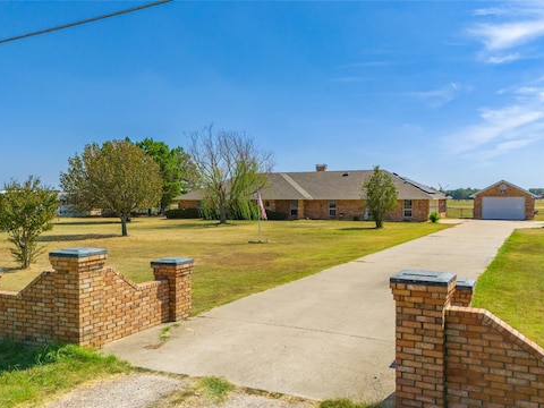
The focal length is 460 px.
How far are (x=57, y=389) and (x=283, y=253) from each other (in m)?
13.0

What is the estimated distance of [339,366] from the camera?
5244 millimetres

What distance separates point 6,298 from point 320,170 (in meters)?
46.2

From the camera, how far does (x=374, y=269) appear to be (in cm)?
1253

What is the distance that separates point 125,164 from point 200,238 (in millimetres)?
6083

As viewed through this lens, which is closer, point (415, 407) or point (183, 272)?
point (415, 407)

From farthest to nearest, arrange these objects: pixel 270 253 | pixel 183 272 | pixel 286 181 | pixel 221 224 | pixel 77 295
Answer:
pixel 286 181
pixel 221 224
pixel 270 253
pixel 183 272
pixel 77 295

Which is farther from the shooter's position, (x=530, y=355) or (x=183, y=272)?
(x=183, y=272)

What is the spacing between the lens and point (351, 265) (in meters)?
13.2

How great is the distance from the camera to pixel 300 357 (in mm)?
5540

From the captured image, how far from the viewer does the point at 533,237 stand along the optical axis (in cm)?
2324

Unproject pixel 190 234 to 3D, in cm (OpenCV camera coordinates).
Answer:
(-492, 182, 2810)

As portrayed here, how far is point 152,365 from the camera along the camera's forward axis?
526 cm

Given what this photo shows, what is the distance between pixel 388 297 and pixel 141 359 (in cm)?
509

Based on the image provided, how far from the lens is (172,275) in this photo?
717cm

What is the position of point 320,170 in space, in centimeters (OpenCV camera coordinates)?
(531, -368, 5129)

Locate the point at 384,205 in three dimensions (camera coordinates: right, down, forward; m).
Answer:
(7.81, 0.12, 32.25)

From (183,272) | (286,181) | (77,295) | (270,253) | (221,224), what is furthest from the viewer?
(286,181)

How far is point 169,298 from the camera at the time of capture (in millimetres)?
7188

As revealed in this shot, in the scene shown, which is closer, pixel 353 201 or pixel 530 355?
pixel 530 355

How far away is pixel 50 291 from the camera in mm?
5822

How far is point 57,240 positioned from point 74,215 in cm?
3683

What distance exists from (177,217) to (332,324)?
143 ft
